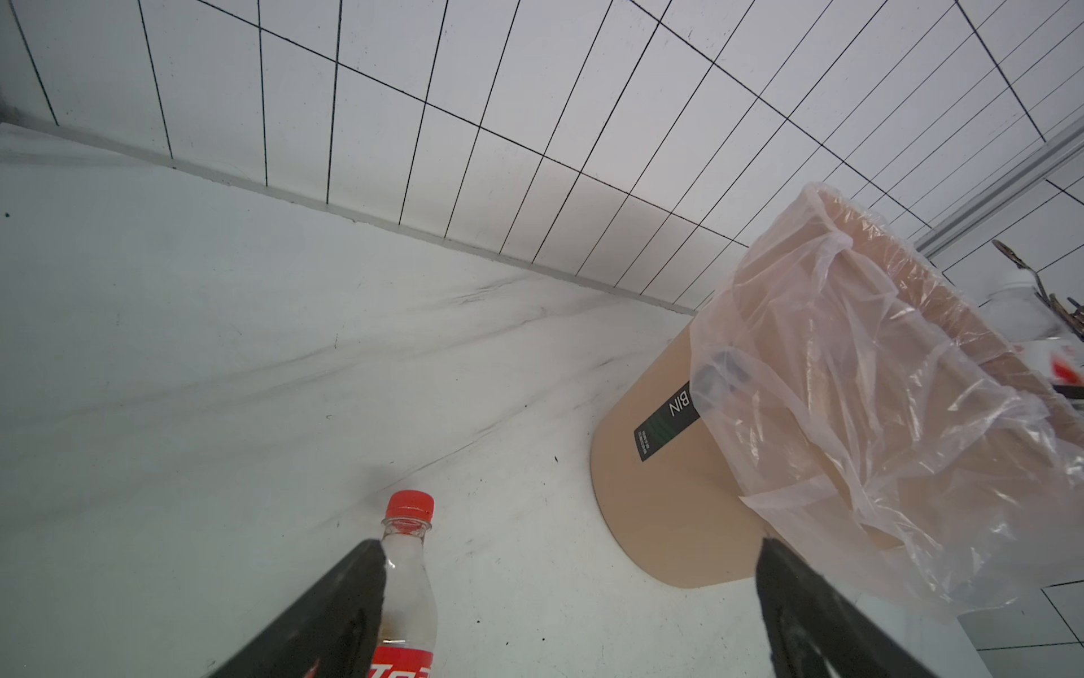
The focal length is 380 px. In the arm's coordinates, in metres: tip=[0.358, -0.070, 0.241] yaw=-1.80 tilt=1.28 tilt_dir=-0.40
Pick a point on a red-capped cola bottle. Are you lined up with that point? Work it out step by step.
Red-capped cola bottle: at (408, 581)
Spot straight below the gripper: (401, 647)
Gap right in the image ≈ -0.003 m
Gap up in the image ≈ 0.030 m
Image right, in the arm's axes = (cos(yaw), sin(yaw)) = (cos(-1.80), sin(-1.80)) = (-0.227, -0.974)
Image up, in the arm's axes = (-sin(yaw), cos(yaw)) = (0.974, -0.227)
Move = gap right × image right + gap up × image up = -0.003 × (-0.227, -0.974) + 0.030 × (0.974, -0.227) = (0.030, -0.004) m
Goal = tip + move = (0.358, -0.070) + (0.030, -0.004) = (0.388, -0.074) m
Distance to move = √(0.030² + (-0.004)²) = 0.030 m
Lined up (within 0.02 m)? 0.030 ≥ 0.02, so no
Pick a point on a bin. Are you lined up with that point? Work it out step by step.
Bin: at (645, 499)
Spot straight below the gripper: (401, 647)
Gap right in the image ≈ 0.167 m
Gap up in the image ≈ 0.099 m
Image right, in the arm's axes = (cos(yaw), sin(yaw)) = (cos(-1.80), sin(-1.80)) = (-0.227, -0.974)
Image up, in the arm's axes = (-sin(yaw), cos(yaw)) = (0.974, -0.227)
Move = gap right × image right + gap up × image up = 0.167 × (-0.227, -0.974) + 0.099 × (0.974, -0.227) = (0.059, -0.185) m
Goal = tip + move = (0.358, -0.070) + (0.059, -0.185) = (0.417, -0.255) m
Distance to move = √(0.059² + (-0.185)²) = 0.194 m
Lined up (within 0.02 m)? 0.194 ≥ 0.02, so no
